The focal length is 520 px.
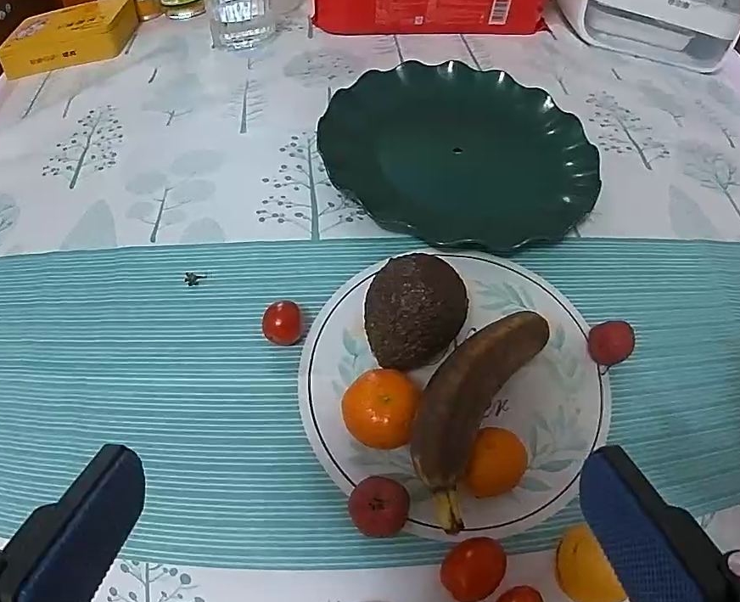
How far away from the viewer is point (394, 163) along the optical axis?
0.42 meters

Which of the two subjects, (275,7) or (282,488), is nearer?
(282,488)

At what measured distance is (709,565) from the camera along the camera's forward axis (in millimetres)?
64

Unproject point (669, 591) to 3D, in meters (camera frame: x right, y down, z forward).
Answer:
(0.051, 0.049, 0.068)

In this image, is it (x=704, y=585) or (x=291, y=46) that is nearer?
(x=704, y=585)

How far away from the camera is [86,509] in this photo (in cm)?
8.1

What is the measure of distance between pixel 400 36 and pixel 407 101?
16.0cm

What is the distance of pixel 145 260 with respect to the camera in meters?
0.37

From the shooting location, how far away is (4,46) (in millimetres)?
506

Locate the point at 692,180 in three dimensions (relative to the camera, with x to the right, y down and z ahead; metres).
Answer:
(0.328, -0.122, 0.447)

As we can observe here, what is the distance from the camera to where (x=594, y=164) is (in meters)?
0.41

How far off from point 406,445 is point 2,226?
398 mm

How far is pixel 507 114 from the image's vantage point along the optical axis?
1.533ft

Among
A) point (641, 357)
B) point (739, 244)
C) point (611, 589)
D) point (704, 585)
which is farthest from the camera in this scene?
point (739, 244)

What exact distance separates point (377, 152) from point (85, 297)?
264 mm

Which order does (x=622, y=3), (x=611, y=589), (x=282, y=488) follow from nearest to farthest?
(x=611, y=589), (x=282, y=488), (x=622, y=3)

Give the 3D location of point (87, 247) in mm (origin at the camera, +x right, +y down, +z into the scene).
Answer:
(-226, -43, 375)

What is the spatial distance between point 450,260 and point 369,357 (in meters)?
0.10

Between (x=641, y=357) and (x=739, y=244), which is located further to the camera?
(x=739, y=244)

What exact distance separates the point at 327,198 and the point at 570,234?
197 millimetres

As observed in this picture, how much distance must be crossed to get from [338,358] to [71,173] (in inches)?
12.49

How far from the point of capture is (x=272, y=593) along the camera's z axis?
0.25m

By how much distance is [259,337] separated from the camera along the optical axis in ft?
1.10
